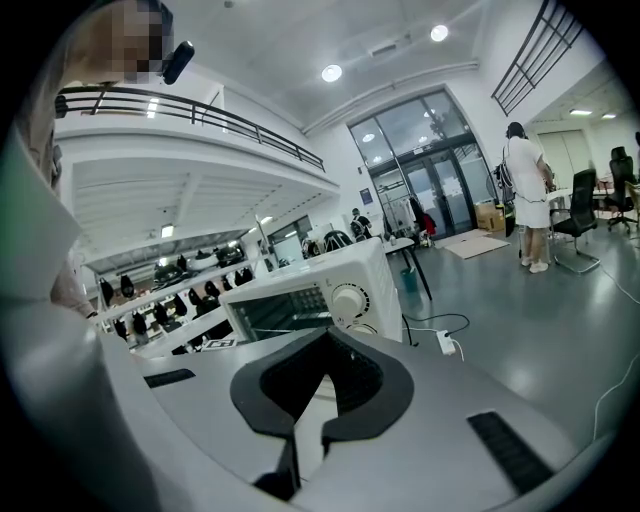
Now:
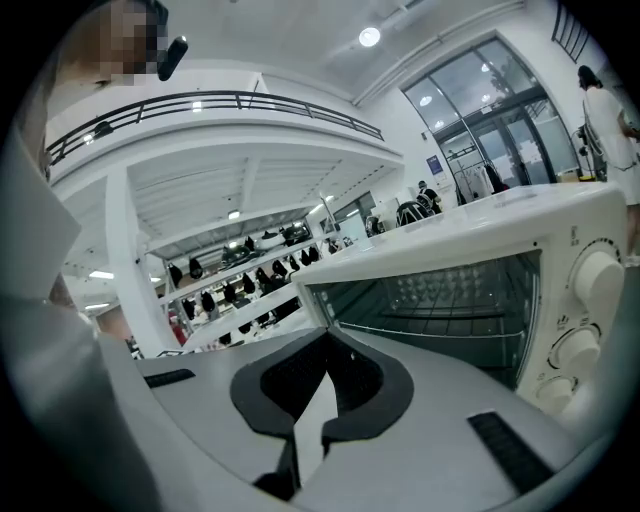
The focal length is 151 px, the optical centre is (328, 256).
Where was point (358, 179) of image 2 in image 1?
[297, 203]
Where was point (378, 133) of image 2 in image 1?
[320, 163]
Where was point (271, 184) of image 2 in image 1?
[210, 200]
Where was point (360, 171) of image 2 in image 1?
[299, 196]
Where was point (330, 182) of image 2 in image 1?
[270, 203]
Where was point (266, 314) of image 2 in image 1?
[199, 337]
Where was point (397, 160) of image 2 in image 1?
[333, 189]
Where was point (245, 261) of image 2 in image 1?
[178, 281]
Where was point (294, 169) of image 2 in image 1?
[235, 188]
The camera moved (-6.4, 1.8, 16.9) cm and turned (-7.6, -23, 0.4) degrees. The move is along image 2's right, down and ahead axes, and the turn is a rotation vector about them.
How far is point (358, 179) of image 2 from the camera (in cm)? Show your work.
Same point in image 1: (297, 203)
Lens distortion: small
Without the rotation = (297, 203) rotated by (7.6, 23, -0.4) degrees = (358, 179)
Parallax in x = 358 - 358 = 0 px, too small to triangulate
Estimated depth ~ 427.8 cm
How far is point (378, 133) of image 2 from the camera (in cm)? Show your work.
Same point in image 1: (320, 163)
Lens distortion: too large to triangulate
Estimated depth ~ 340.5 cm
